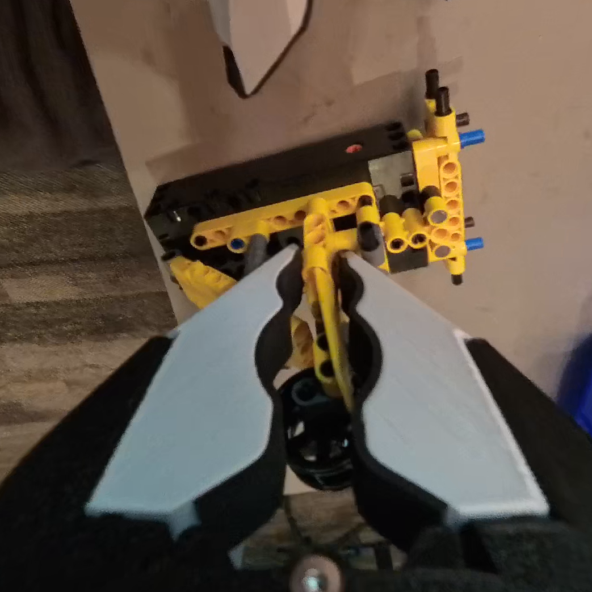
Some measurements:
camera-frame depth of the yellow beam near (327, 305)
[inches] Around 4.7 in.
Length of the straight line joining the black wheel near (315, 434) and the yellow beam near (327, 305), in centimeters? Around 3.4 cm.
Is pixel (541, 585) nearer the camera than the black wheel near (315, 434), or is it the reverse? Pixel (541, 585).
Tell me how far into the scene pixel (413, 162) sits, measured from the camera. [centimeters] Around 16.4 cm.
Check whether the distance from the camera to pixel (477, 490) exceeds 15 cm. Nope.
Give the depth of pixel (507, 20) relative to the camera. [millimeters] Around 160 mm.
